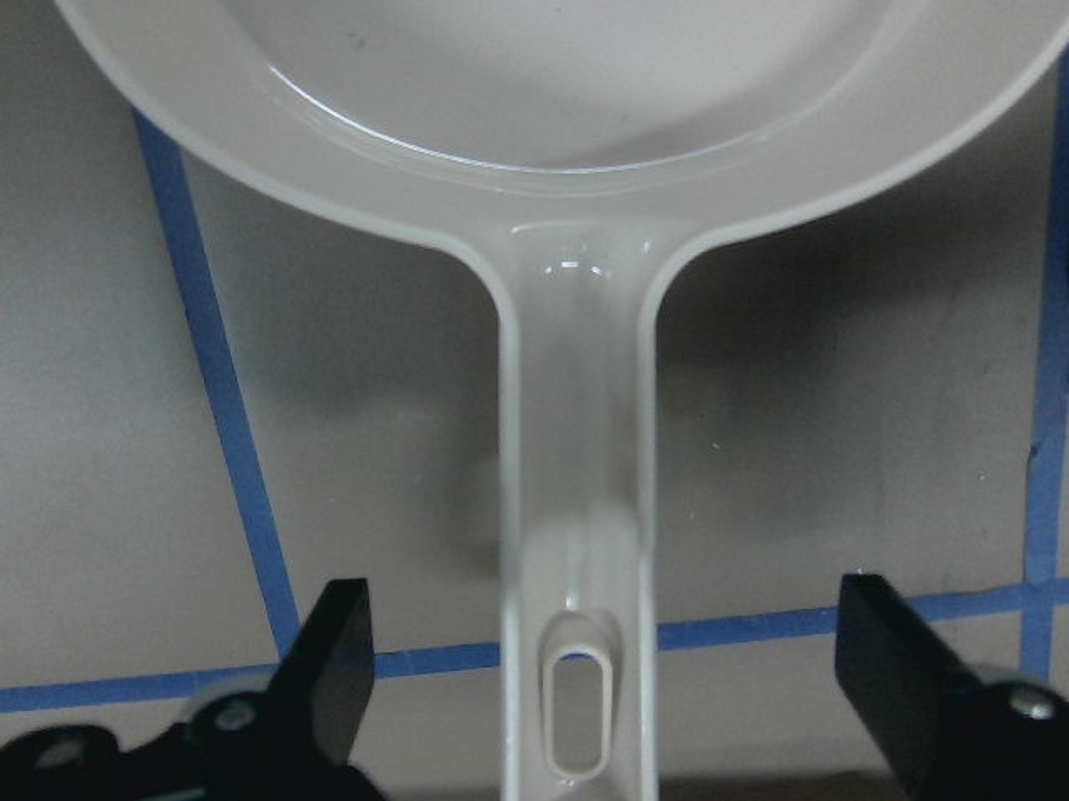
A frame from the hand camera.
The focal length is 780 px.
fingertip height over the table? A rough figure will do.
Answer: 75 mm
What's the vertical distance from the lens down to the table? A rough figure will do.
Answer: 215 mm
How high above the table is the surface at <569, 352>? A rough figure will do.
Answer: 64 mm
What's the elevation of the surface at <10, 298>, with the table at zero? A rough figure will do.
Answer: 0 mm
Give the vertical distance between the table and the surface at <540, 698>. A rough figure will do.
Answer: 84 mm
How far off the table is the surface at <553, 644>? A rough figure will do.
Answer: 81 mm
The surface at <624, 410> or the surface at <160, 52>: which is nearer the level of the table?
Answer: The surface at <160, 52>
